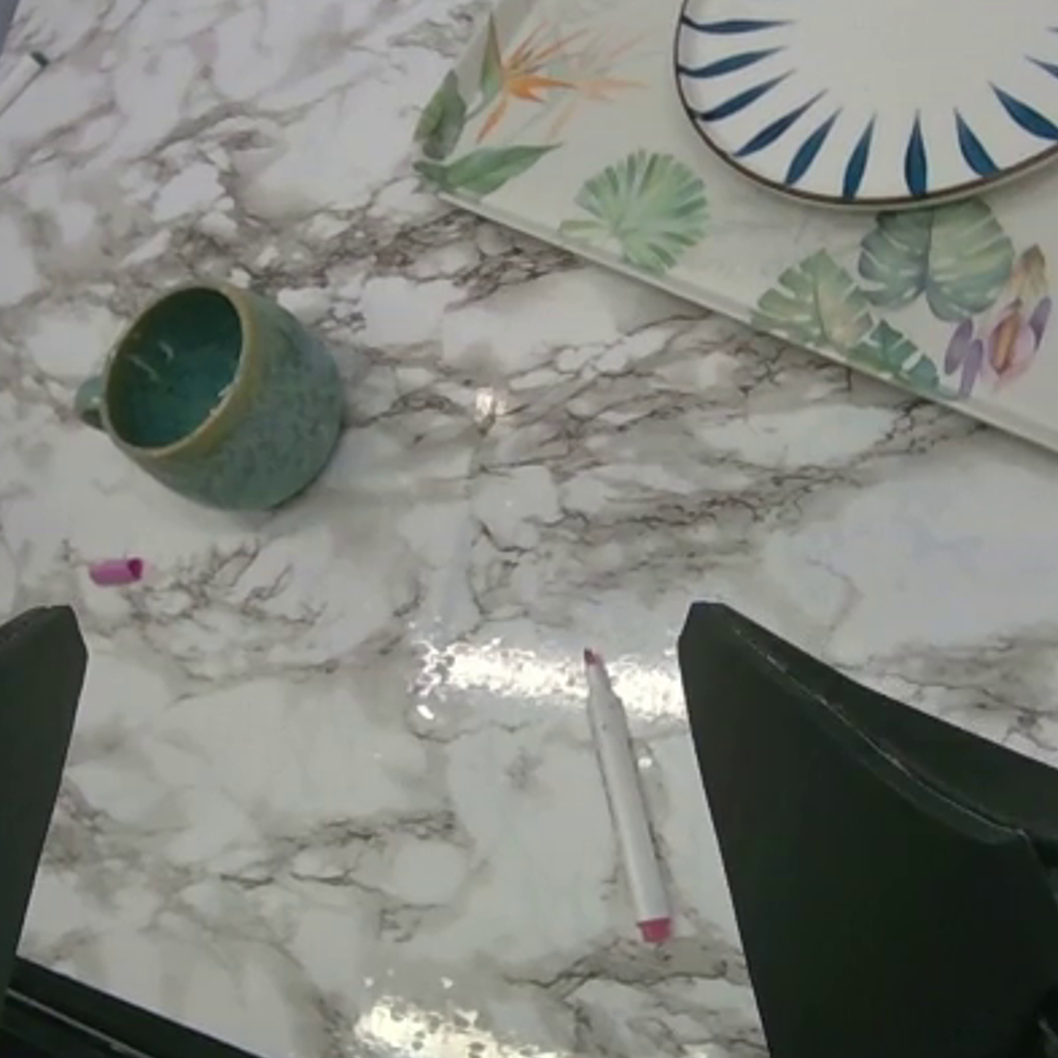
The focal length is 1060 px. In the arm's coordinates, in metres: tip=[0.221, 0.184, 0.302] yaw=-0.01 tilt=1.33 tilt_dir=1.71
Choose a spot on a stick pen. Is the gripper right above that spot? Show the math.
Stick pen: pixel (628, 792)
Spot straight below the gripper: (812, 831)
Offset right in the picture ~ -0.065 m
Offset up in the picture ~ 0.018 m
Picture right, in the arm's axes = (cos(yaw), sin(yaw)) = (cos(-0.01), sin(-0.01)) = (1.000, -0.010)
Picture up, in the arm's axes = (-sin(yaw), cos(yaw)) = (0.010, 1.000)
Move = offset right * picture right + offset up * picture up = -0.065 * (1.000, -0.010) + 0.018 * (0.010, 1.000) = (-0.065, 0.019) m
Goal = tip + move = (0.221, 0.184) + (-0.065, 0.019) = (0.156, 0.203) m
Distance to move = sqrt((-0.065)**2 + 0.019**2) = 0.068 m
Lined up (within 0.02 m)? 0.068 >= 0.02, so no
